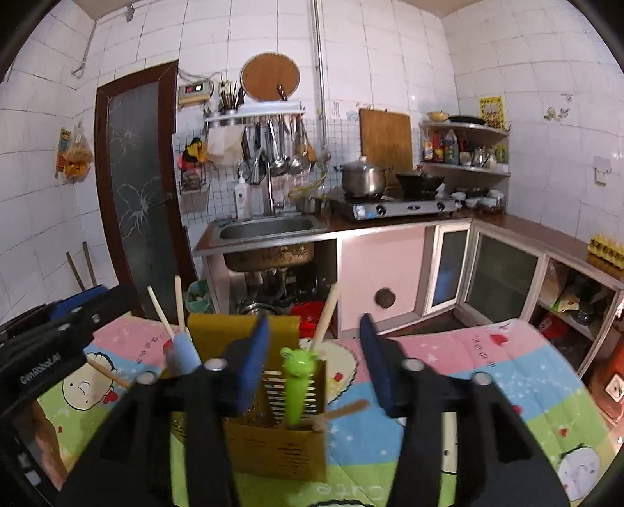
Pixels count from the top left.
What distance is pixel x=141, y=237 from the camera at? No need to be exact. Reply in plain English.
I'd estimate 131 centimeters.
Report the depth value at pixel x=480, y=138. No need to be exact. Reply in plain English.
About 137 centimeters from the camera.
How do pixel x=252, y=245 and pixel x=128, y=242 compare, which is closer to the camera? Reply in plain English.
Pixel x=252, y=245 is nearer.
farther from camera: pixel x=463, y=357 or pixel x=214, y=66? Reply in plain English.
Pixel x=214, y=66 is further away.
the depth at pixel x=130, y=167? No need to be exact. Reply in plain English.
Close to 114 centimeters.
